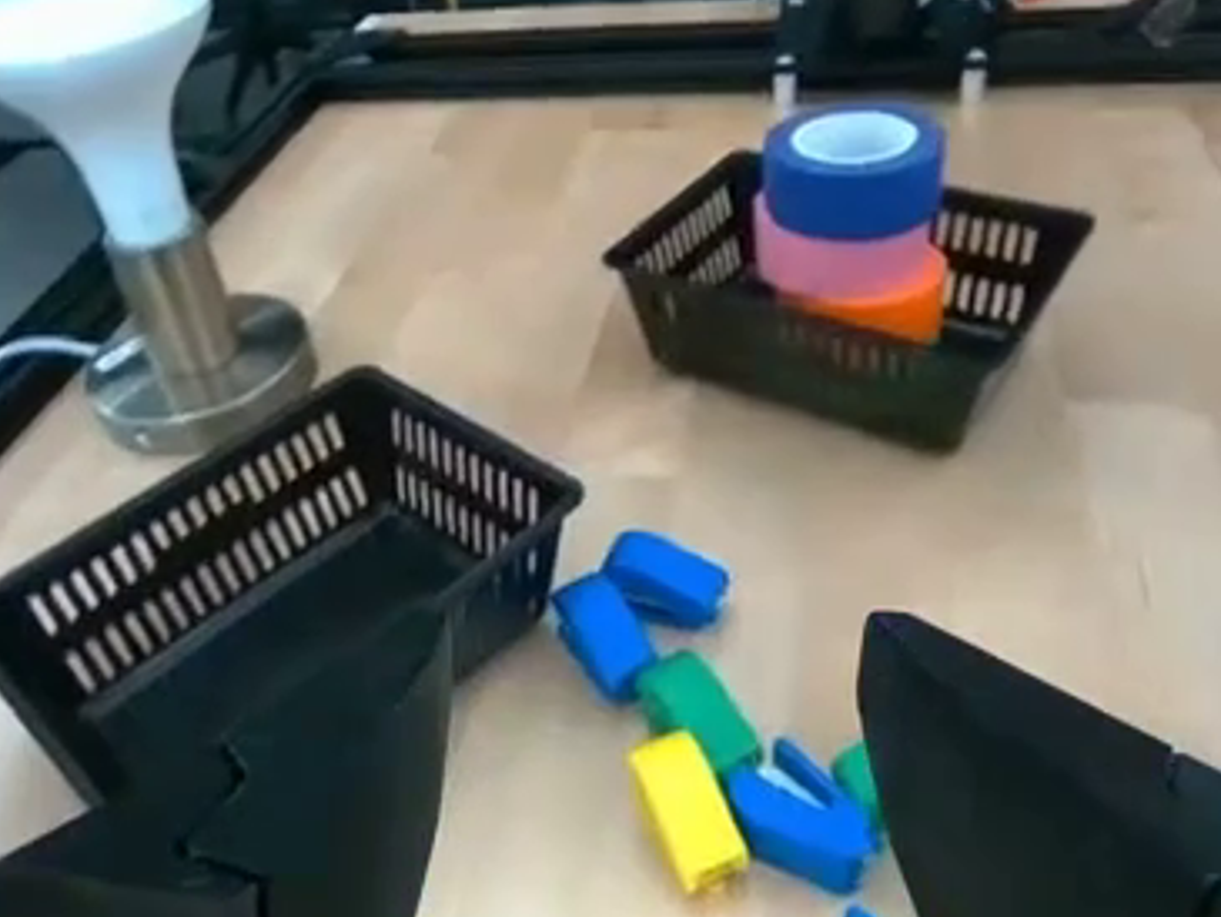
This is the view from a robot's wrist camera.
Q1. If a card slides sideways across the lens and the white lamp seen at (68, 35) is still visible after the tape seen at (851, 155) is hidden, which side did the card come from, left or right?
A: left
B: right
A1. B

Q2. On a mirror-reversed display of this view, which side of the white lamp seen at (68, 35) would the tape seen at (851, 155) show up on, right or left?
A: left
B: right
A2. A

